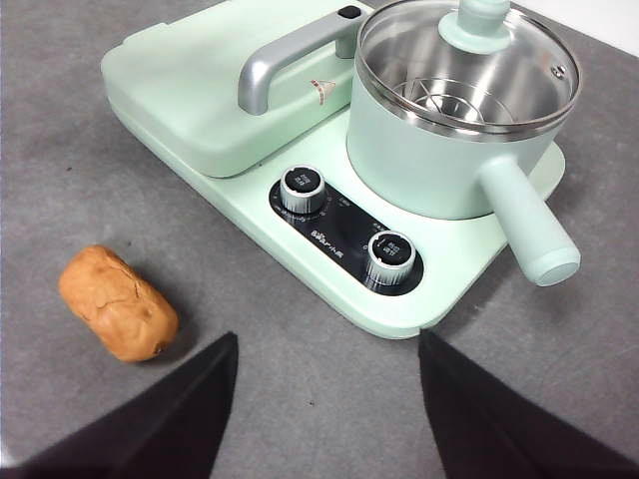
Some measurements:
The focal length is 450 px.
> I'm trying to aim at the mint-green steamer pot seen at (435, 139) — tell me the sideways and up/down shift. (Unit: cm) Roughly is fine. Positive means left and down.
[-7, -3]
> how far do I still have to push forward to be even with the mint-green steamer pot seen at (435, 139)
(Unit: cm) Roughly is fine.
19
> To grab the potato seen at (134, 321), do I steer left or right?
left
> How far is the potato seen at (134, 321) beyond where the jaws currently end, along the gripper axis in cm? Roughly is fine.
15
